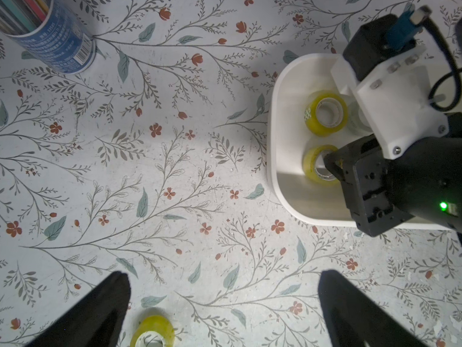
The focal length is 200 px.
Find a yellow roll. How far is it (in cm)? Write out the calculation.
Position in the image: (328, 107)
Opposite edges: (310, 103), (343, 126)
Size in pixels = sqrt((343 - 310)^2 + (126 - 103)^2) = 40 px
Actual size: about 4.9 cm
Depth = focal length * actual size / size in pixels = 200 * 4.9 / 40 = 24.5 cm
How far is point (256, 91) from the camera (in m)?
0.273
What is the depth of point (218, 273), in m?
0.254
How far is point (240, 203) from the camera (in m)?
0.262
